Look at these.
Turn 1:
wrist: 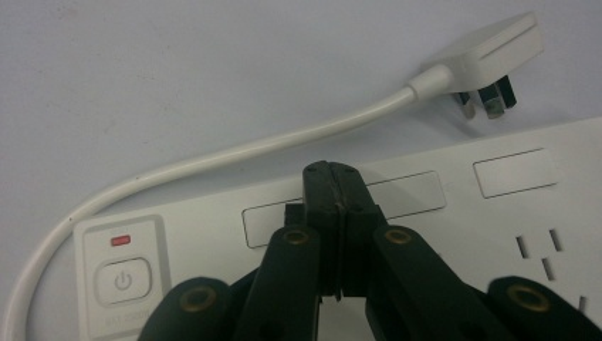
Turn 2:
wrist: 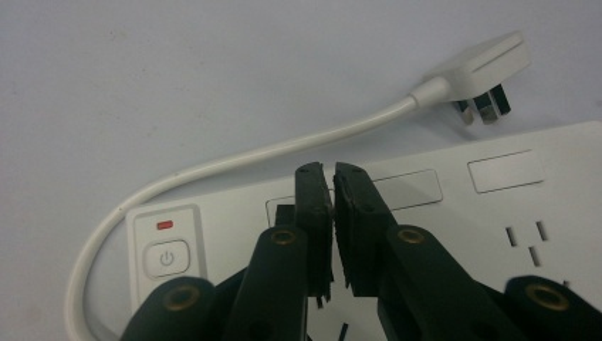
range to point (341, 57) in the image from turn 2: 173 mm.
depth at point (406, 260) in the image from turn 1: 63 mm.
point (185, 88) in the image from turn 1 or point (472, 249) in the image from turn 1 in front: Point (472, 249) in the image from turn 1.
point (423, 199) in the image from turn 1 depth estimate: 110 mm.
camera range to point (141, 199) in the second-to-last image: 138 mm.
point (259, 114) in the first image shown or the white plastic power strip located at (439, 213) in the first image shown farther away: Point (259, 114) in the first image shown.
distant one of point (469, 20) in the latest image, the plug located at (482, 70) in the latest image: Point (469, 20) in the latest image.
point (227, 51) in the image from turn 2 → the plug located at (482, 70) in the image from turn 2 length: 131 mm.
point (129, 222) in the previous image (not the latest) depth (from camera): 111 mm.
